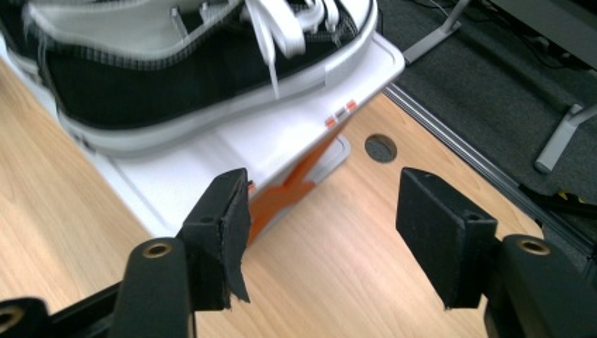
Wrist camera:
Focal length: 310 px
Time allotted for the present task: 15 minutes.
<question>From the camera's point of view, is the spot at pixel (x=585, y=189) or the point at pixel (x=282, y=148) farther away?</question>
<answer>the spot at pixel (x=585, y=189)</answer>
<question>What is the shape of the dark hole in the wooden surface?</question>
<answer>Round.</answer>
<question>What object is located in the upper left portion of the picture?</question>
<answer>A shoe.</answer>
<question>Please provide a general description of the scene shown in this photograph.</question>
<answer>A black and white shoe with white laces rests on a raised white platform with an orange support, which stands on a light wood surface. Two dark gripper fingers reach in from the bottom of the view. Beyond the edge of the wooden surface, a dark carpeted floor and grey metal legs are visible.</answer>
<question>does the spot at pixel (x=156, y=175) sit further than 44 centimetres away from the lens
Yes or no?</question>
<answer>no</answer>
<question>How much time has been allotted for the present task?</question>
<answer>15 minutes.</answer>
